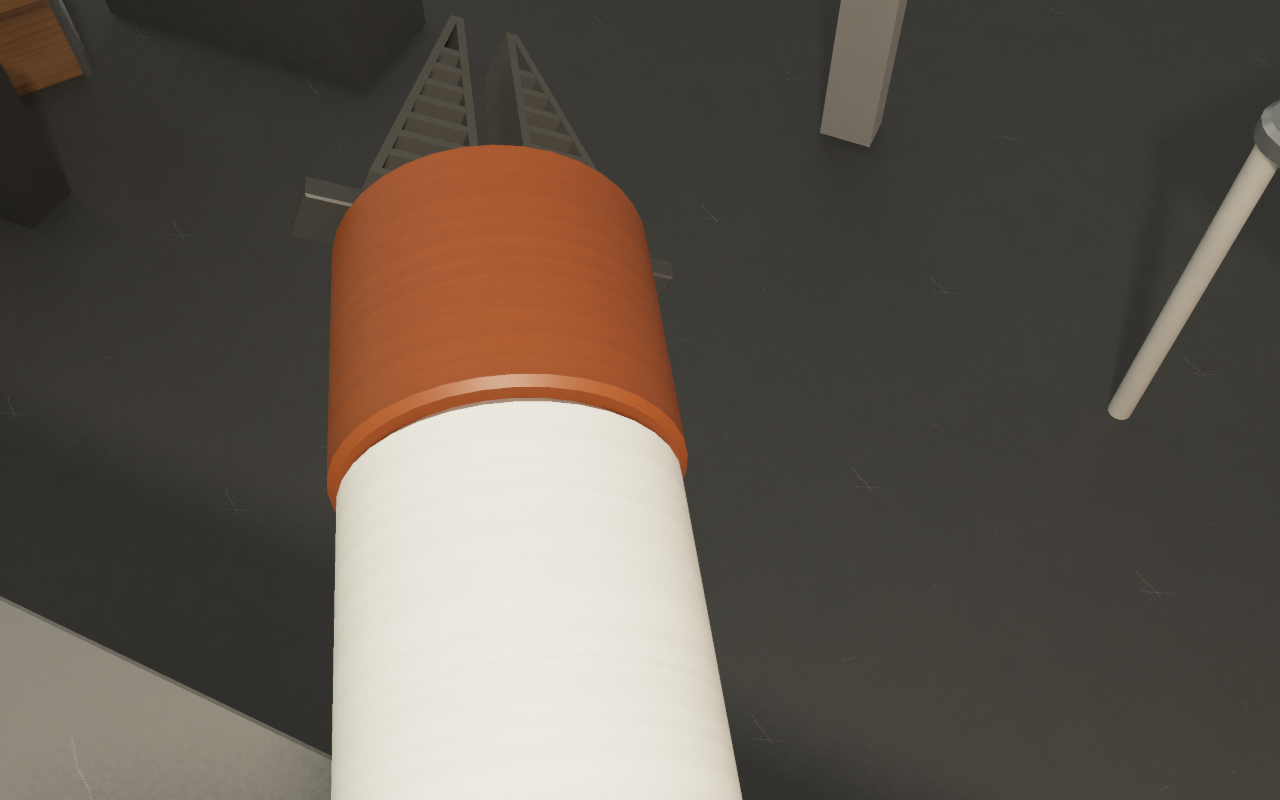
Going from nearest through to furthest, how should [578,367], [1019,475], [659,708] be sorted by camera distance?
[659,708], [578,367], [1019,475]

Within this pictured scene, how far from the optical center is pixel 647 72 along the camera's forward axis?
5.990ft

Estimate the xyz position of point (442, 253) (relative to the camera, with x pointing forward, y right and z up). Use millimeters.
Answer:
(220, -38, 28)

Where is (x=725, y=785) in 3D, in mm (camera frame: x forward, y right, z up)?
(180, 13, -60)

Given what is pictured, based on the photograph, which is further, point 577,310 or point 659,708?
point 577,310

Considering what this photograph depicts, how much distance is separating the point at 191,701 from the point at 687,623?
0.368 metres

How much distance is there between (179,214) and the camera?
1.647 meters

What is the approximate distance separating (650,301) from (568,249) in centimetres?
2.3

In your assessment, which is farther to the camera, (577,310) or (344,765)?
(577,310)

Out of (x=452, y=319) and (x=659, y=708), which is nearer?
(x=659, y=708)

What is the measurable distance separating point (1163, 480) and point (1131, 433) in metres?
0.071

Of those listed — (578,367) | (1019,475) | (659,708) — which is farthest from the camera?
(1019,475)

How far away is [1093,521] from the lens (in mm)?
1349

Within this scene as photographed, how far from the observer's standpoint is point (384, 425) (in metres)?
0.206

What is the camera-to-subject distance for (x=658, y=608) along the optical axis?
0.188 metres

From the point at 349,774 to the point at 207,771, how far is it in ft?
1.102

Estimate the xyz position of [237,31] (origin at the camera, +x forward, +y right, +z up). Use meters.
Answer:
(1.812, -0.632, 0.579)

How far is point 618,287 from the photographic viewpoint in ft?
0.746

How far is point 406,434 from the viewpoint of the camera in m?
0.202

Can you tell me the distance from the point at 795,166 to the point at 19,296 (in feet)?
3.596

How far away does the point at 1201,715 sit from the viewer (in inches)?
47.72

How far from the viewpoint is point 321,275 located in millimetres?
1578

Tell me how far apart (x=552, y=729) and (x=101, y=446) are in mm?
1407
